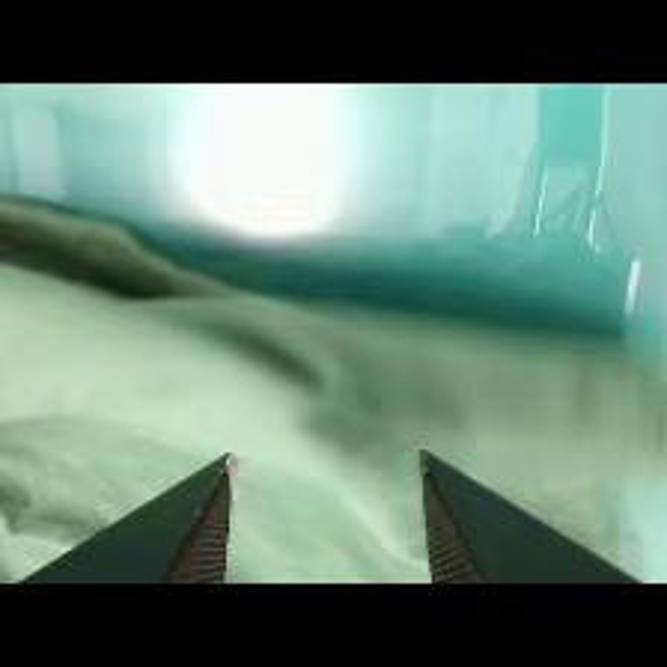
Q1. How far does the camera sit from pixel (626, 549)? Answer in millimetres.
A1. 261 mm

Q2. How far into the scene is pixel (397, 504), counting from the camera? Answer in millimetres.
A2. 281 mm

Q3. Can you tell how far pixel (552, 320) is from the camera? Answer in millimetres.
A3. 241 mm

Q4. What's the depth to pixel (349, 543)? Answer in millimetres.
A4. 295 mm

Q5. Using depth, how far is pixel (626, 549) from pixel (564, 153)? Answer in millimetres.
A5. 149 mm

